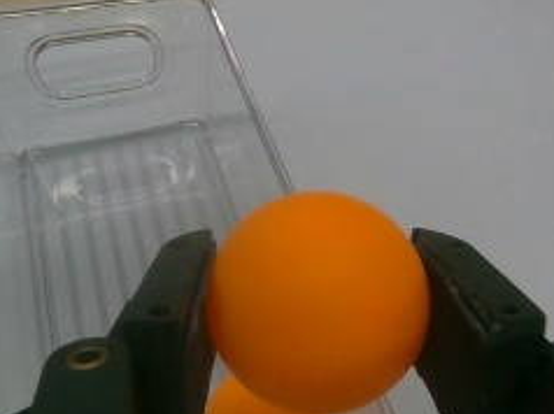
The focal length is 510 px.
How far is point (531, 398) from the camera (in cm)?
6.4
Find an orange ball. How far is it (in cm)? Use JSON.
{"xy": [320, 280], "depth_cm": 7.2}
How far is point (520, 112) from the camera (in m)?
0.291
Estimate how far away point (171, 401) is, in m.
0.070
